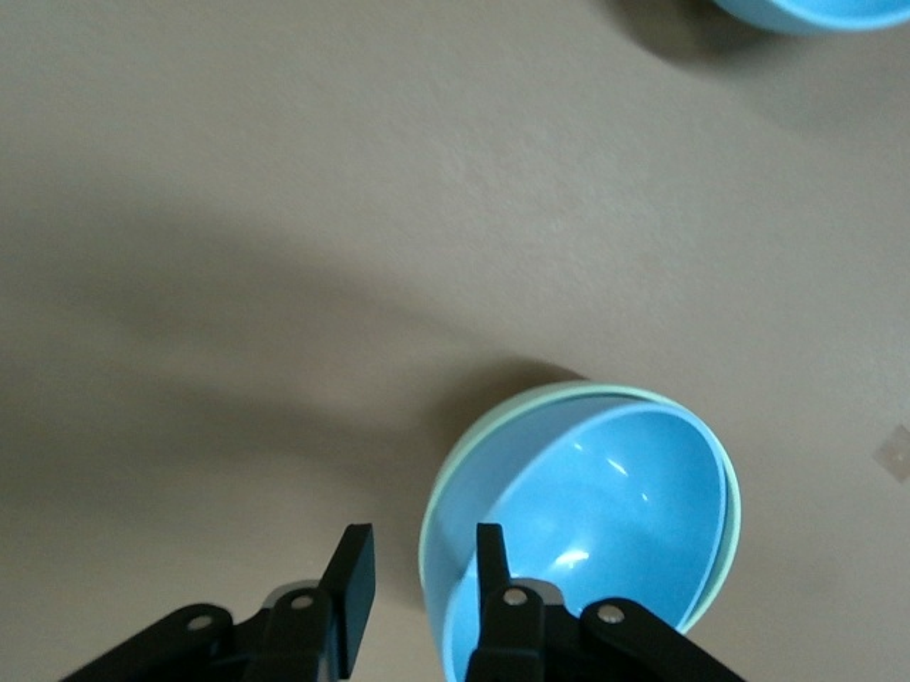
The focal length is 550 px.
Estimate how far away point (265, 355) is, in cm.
23.5
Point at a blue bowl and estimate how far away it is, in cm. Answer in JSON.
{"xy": [605, 486], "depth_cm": 25.5}
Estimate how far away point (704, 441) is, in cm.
21.8
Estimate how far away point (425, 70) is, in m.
0.218
